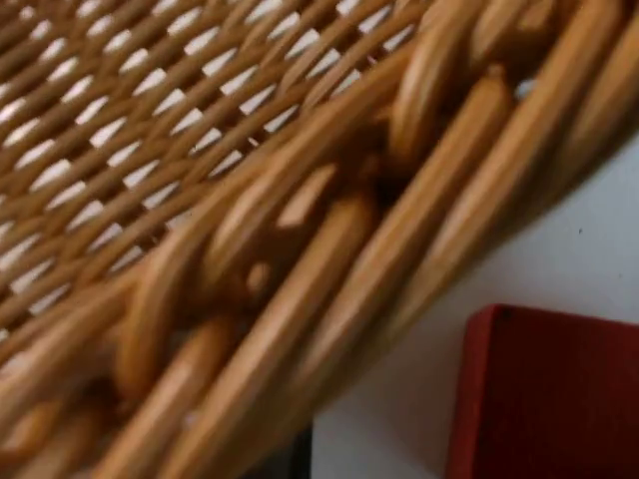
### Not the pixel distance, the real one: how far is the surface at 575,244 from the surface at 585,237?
Roughly 4 mm.

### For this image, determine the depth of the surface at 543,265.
Roughly 197 mm.

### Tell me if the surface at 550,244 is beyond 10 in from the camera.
No.

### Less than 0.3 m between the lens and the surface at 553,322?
Yes.

